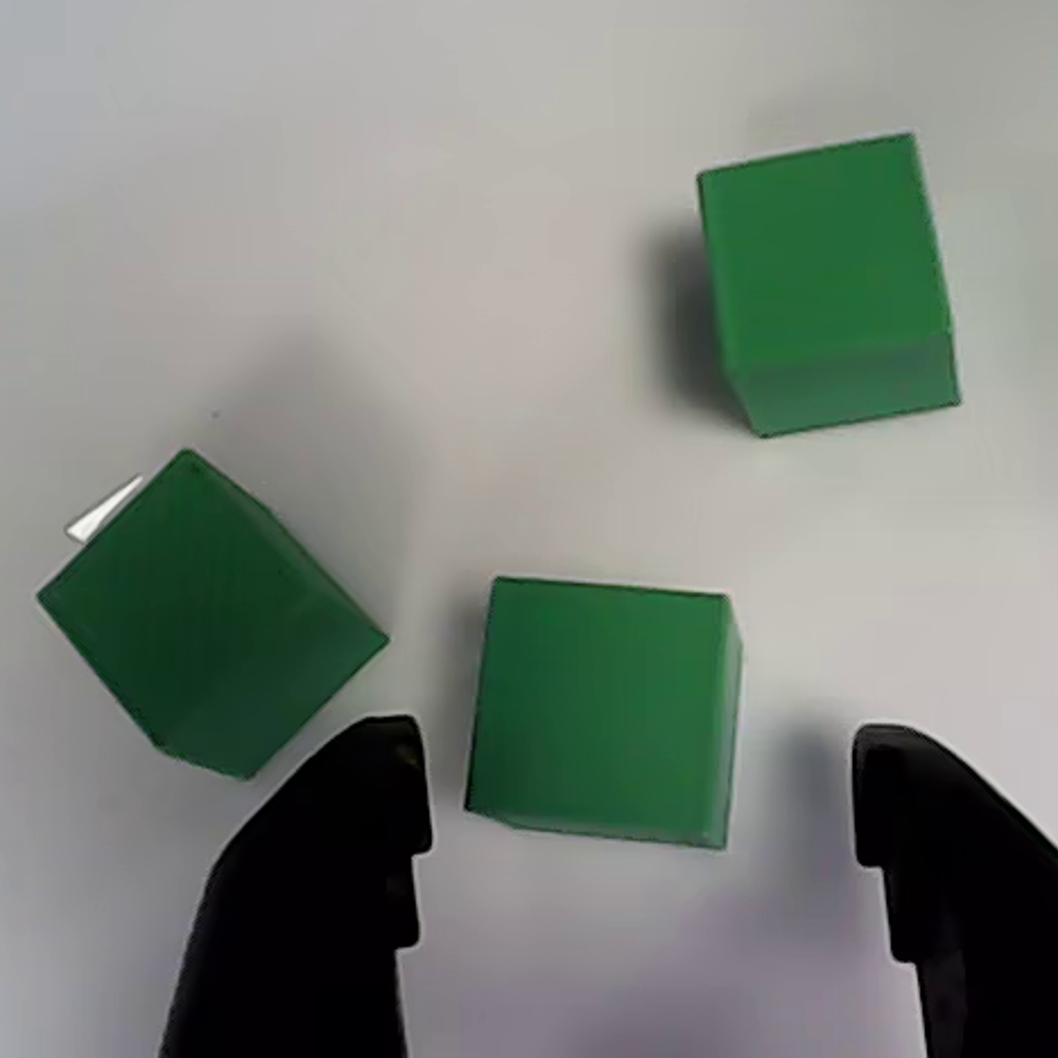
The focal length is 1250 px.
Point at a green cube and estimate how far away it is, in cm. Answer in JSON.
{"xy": [833, 306], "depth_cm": 10.5}
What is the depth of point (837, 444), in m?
0.121
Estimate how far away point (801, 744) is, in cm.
11.3
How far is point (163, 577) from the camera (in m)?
0.103
